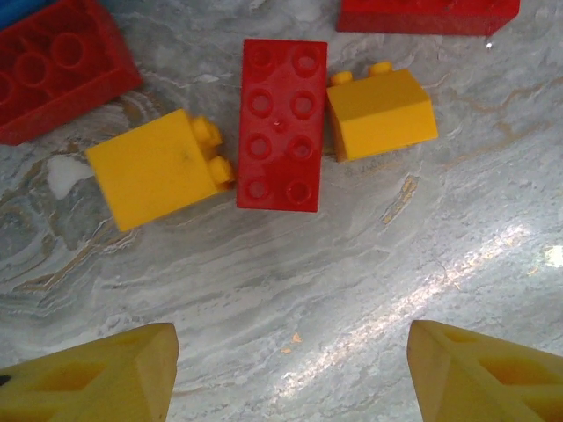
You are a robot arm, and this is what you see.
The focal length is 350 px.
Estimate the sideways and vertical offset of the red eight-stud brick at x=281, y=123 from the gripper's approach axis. Go 3 mm to the left and 46 mm up.
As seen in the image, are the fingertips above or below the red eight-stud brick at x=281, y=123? In the image, the fingertips are below the red eight-stud brick at x=281, y=123.
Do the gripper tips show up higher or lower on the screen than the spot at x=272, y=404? In the 2D image, the gripper tips appear higher than the spot at x=272, y=404.
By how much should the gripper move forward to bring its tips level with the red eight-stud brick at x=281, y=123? 61 mm or so.
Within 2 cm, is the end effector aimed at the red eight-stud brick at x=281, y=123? No.
